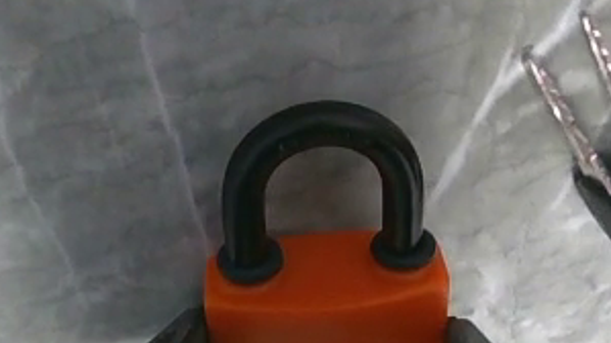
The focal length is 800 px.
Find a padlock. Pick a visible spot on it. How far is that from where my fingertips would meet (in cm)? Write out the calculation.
Where the fingertips would meet: at (335, 335), depth ≈ 14.9 cm
Padlock: at (325, 321), depth ≈ 13.1 cm
Ahead = object depth - fingertip depth = 13.1 - 14.9 = -1.8 cm
Right of the fingertips ≈ -0.1 cm
Down from the fingertips ≈ -0.4 cm
Total distance = √(ahead² + right² + down²) = √((-1.8)² + (-0.1)² + (-0.4)²) = 1.8 cm
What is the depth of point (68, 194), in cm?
12.4
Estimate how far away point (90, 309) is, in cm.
14.1
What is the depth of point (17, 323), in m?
0.137
